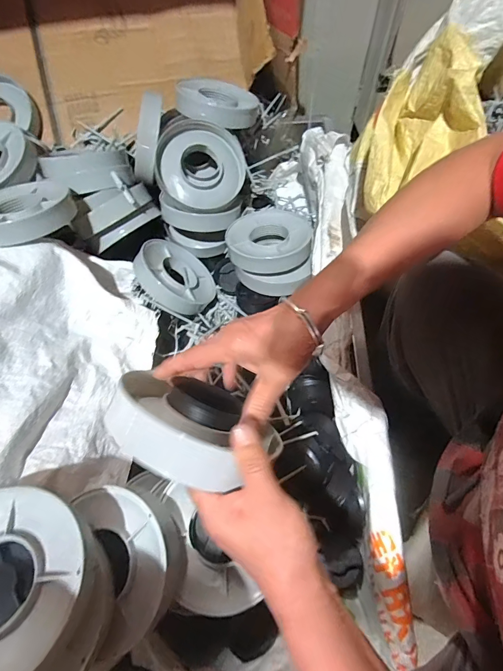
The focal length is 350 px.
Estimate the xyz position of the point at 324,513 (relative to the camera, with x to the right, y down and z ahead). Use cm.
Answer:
(10.4, 25.3, 49.8)

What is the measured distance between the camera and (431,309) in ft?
1.237

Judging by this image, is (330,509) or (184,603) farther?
(330,509)

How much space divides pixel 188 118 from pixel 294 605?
70.1 cm

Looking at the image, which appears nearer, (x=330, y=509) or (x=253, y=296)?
(x=330, y=509)

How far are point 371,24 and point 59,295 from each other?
778mm

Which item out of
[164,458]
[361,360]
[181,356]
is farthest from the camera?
[361,360]

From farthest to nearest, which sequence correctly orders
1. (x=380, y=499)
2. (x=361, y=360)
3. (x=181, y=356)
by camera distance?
(x=361, y=360) → (x=380, y=499) → (x=181, y=356)

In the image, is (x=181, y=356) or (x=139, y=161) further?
(x=139, y=161)

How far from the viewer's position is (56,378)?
1.543 feet

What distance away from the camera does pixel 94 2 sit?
74.2cm

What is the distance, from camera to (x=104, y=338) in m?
0.558

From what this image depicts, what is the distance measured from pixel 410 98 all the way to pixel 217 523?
0.602 m

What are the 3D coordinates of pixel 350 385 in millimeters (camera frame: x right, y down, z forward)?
(139, 70, 494)

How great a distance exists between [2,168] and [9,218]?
0.173m

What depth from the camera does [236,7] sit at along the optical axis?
73.3 cm

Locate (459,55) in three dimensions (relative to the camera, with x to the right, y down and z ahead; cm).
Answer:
(25.8, -34.7, 43.5)

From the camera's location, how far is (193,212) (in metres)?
0.630

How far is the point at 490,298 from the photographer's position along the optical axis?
35.2 centimetres

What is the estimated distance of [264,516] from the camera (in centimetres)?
23.3

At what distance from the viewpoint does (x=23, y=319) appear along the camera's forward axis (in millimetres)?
483

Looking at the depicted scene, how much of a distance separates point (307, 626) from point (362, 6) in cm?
94.1

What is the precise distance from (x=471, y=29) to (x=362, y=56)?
32.0cm
